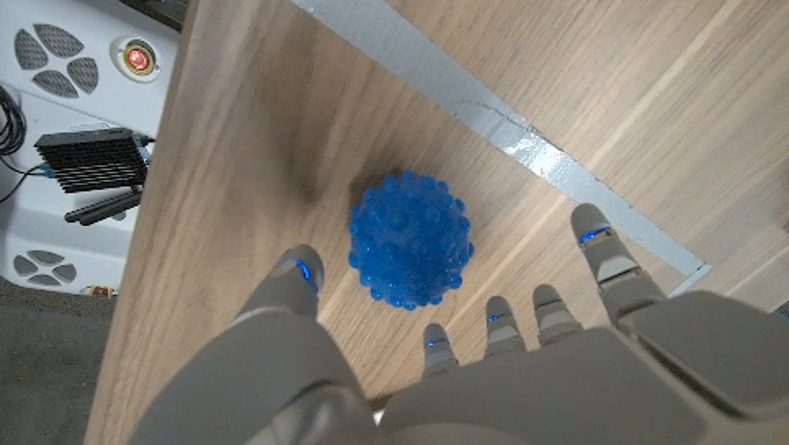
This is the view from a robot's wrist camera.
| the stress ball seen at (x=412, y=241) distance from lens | 15.7cm |
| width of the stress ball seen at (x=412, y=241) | 5.6cm |
